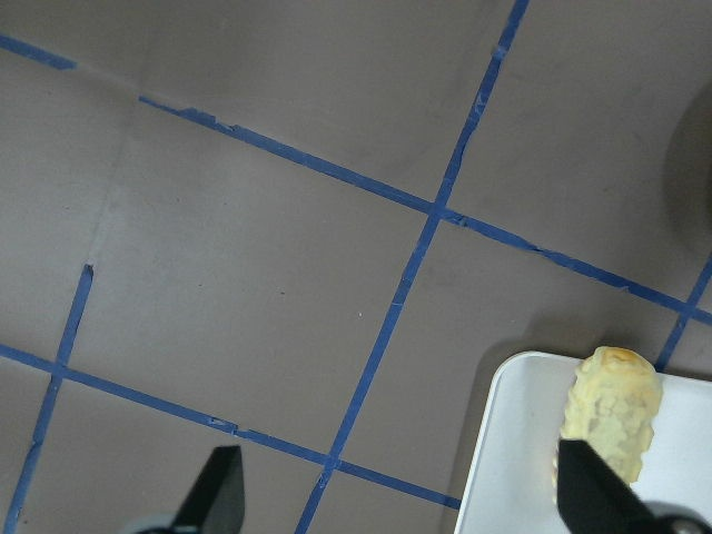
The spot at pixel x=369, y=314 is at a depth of 0.433 m.
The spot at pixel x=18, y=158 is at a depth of 0.402 m.
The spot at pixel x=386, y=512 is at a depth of 0.465 m.
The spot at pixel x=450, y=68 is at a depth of 0.401 m.
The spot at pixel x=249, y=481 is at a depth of 0.455 m.
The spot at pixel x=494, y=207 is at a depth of 0.421 m.
